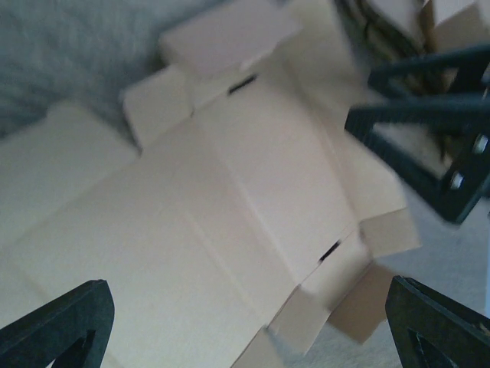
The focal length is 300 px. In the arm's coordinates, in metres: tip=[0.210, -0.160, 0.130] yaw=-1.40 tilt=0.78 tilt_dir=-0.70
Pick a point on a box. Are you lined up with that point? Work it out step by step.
Box: at (250, 218)
Where the gripper would land if lowered straight down: (136, 248)
Error right in the picture ≈ 0.092 m
Error up in the picture ≈ 0.014 m
Picture right, in the arm's axes = (cos(yaw), sin(yaw)) = (cos(-1.40), sin(-1.40)) = (0.170, -0.985)
Picture up, in the arm's axes = (-sin(yaw), cos(yaw)) = (0.985, 0.170)
Move = error right * picture right + error up * picture up = 0.092 * (0.170, -0.985) + 0.014 * (0.985, 0.170) = (0.029, -0.088) m
Goal = tip + move = (0.210, -0.160) + (0.029, -0.088) = (0.239, -0.248) m
Length of the move = sqrt(0.029^2 + (-0.088)^2) = 0.093 m
Lined up (within 0.02 m)? 0.093 >= 0.02, so no
